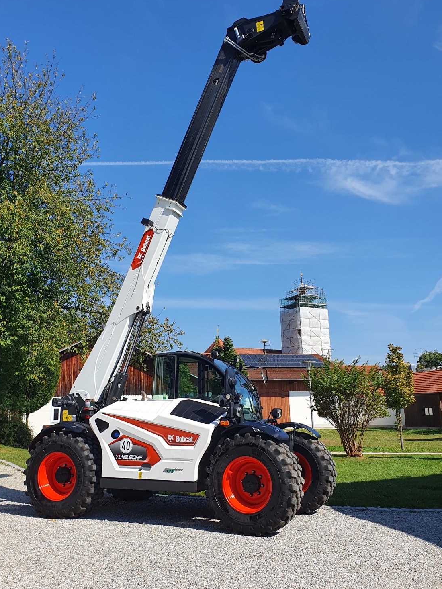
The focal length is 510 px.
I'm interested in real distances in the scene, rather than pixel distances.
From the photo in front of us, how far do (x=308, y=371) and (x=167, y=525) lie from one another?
13.4 m

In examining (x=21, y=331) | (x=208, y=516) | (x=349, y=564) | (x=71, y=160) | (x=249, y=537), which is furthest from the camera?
(x=71, y=160)

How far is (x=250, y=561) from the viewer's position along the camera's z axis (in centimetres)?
563

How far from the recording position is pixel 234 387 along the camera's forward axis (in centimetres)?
803

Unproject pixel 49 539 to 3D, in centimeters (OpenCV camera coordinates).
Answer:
(-213, 304, 642)

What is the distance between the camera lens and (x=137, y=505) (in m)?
8.99

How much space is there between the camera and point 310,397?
19881mm

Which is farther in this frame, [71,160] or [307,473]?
[71,160]

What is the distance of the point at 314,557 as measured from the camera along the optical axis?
5.78m

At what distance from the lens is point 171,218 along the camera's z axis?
28.1 ft

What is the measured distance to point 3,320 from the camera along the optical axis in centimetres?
1744

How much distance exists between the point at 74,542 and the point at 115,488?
1338 millimetres

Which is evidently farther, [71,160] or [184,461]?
[71,160]

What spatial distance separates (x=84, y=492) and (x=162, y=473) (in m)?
1.24

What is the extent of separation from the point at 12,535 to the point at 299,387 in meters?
33.5

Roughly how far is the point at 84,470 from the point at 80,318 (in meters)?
12.2

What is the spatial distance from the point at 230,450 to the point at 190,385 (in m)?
1.51

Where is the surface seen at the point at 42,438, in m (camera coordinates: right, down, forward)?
(-2.85, 2.30, 8.21)

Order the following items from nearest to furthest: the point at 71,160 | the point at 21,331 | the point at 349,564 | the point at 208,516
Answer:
the point at 349,564, the point at 208,516, the point at 21,331, the point at 71,160

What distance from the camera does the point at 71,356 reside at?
90.2 ft

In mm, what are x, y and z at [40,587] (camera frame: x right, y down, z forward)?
(-1675, 2713, 4804)

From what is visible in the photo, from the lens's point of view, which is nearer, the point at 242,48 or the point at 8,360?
the point at 242,48

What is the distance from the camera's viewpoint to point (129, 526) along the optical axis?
719 centimetres
